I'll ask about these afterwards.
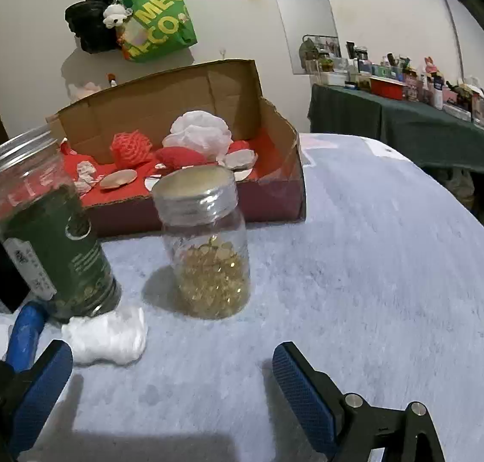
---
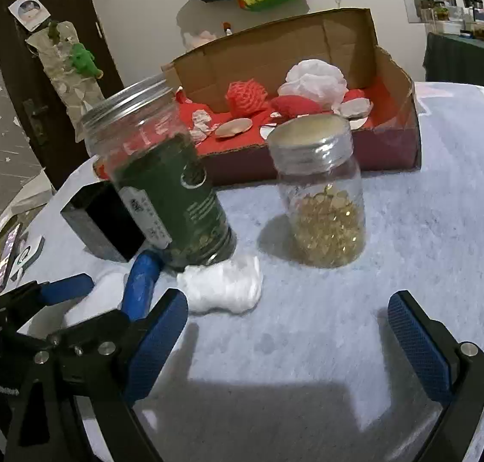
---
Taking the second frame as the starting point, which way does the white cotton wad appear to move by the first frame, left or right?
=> left
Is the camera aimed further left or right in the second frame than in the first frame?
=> left
